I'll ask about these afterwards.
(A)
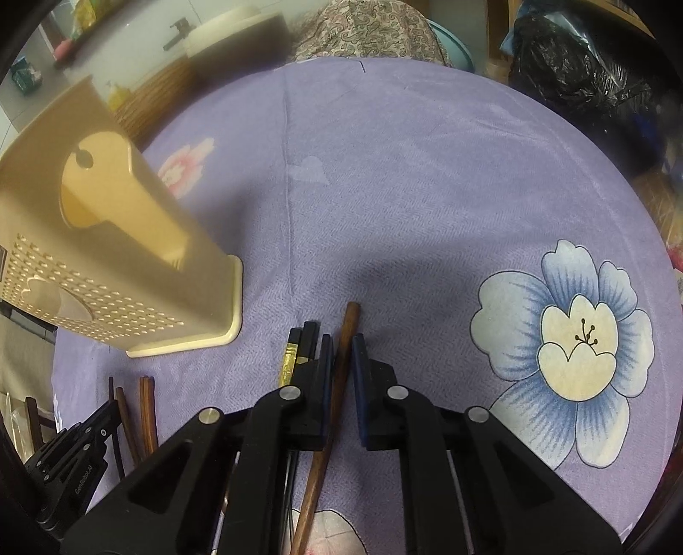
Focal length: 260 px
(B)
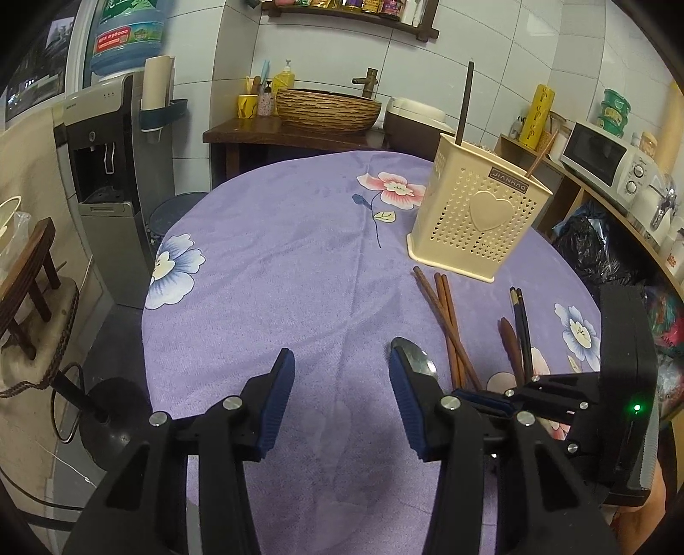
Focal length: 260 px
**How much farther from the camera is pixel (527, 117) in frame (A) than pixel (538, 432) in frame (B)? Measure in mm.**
118 mm

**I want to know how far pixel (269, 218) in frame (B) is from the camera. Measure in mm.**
324 mm

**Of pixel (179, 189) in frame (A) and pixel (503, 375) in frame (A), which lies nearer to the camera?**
pixel (503, 375) in frame (A)

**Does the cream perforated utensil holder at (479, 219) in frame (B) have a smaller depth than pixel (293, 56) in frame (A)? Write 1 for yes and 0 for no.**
1

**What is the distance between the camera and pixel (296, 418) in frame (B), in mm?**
165 mm

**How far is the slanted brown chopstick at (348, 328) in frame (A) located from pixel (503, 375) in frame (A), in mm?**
82 mm

